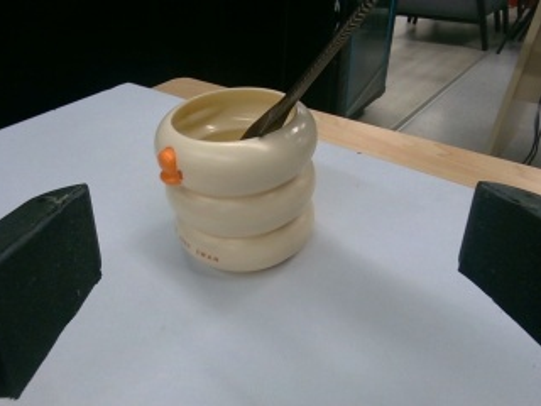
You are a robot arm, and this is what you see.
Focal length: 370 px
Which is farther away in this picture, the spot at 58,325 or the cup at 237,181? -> cup at 237,181
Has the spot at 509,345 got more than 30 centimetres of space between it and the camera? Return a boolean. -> False
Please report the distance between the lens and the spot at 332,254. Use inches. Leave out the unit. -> 10.5
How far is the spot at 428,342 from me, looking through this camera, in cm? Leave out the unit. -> 21.0
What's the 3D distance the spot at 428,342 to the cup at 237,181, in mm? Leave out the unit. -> 140
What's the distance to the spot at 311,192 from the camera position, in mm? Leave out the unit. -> 247
